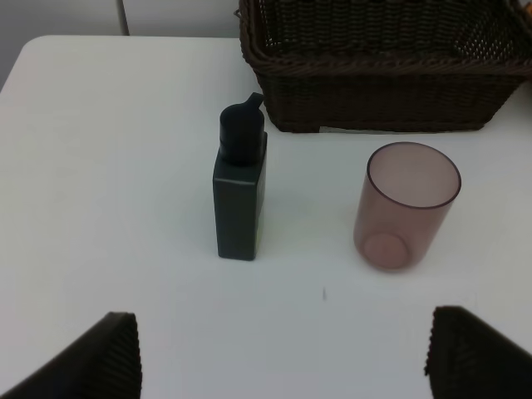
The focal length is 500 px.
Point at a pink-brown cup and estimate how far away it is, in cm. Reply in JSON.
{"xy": [412, 183], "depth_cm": 41.1}
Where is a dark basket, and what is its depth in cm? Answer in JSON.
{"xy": [396, 66], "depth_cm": 46.2}
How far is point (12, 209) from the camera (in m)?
0.473
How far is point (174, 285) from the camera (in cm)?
42.4
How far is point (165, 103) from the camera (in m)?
0.577
